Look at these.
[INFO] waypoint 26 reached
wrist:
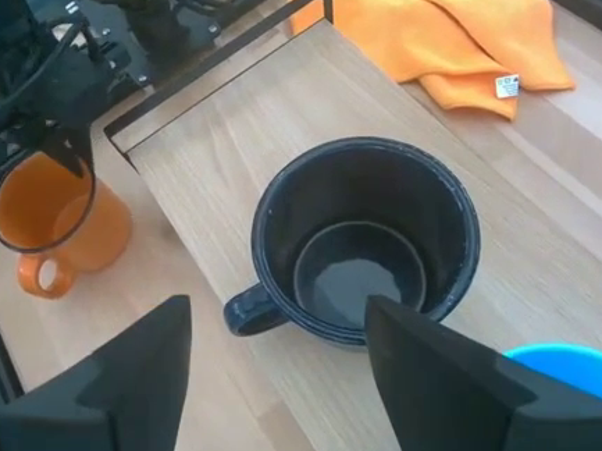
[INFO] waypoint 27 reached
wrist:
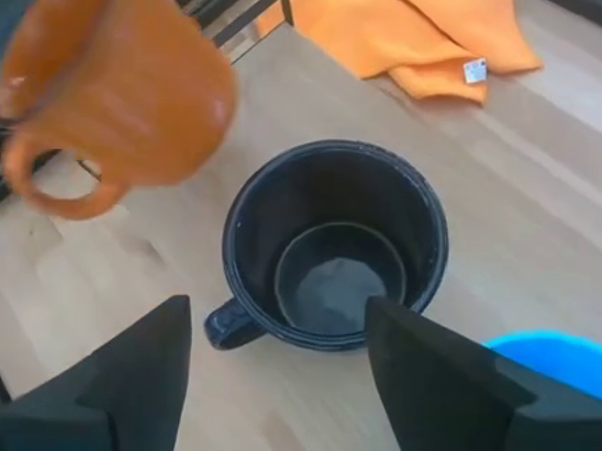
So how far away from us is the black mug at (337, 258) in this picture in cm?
28.7cm
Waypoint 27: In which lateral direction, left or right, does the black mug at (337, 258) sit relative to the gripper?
Right
